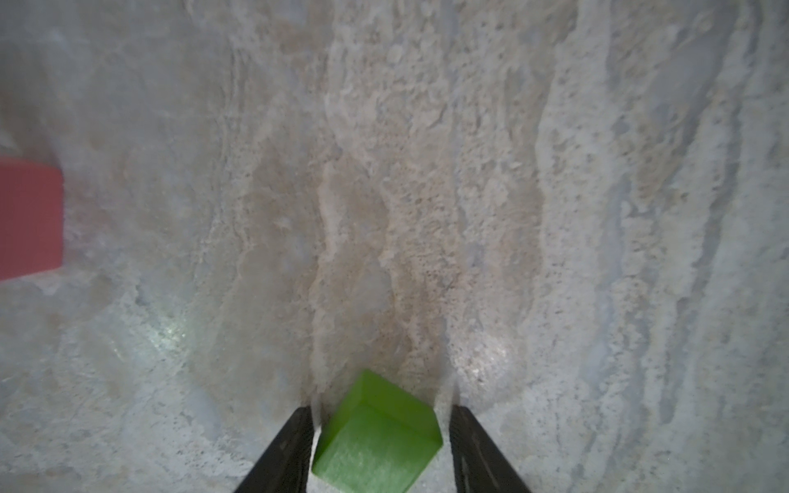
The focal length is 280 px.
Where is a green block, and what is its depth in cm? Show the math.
Location: (379, 442)
Endpoints: (334, 415), (421, 472)
Size in pixels = sqrt((421 - 334)**2 + (472 - 415)**2) = 104 px
Physical size ~ 3.1 cm
Depth = focal length * physical size / size in pixels = 280 * 3.1 / 104 = 8.3 cm
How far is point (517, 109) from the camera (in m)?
0.076
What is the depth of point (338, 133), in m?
0.078
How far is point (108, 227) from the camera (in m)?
0.085
